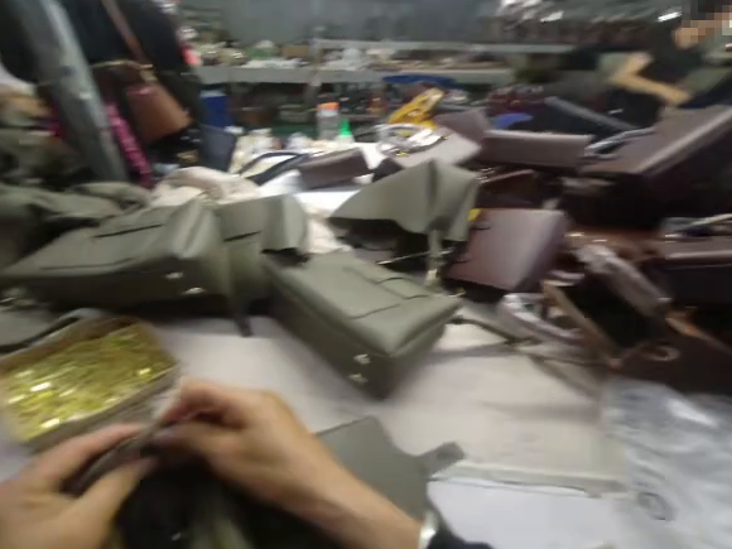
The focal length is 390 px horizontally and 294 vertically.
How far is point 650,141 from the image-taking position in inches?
27.41

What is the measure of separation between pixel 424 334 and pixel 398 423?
12.6cm

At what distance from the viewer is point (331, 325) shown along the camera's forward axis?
0.463 meters

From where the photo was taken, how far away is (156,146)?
0.762 metres

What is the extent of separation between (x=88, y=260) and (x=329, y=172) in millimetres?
685

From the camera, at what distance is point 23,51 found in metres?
0.550

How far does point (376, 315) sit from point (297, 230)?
21.3 centimetres

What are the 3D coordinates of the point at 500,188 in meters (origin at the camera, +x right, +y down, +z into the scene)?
(0.268, -0.234, 0.811)

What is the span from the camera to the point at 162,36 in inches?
25.89

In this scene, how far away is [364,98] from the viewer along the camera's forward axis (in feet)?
6.867

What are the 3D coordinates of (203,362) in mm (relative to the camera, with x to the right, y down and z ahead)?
(-211, 150, 509)

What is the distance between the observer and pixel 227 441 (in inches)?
10.56

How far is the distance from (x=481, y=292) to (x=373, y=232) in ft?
0.812

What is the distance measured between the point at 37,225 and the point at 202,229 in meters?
0.274

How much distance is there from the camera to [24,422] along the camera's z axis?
0.409 meters

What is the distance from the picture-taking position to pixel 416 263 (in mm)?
741

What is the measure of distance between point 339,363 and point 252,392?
8.60 inches

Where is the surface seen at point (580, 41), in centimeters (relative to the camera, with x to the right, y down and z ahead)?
(115.8, -167.6, 209.5)
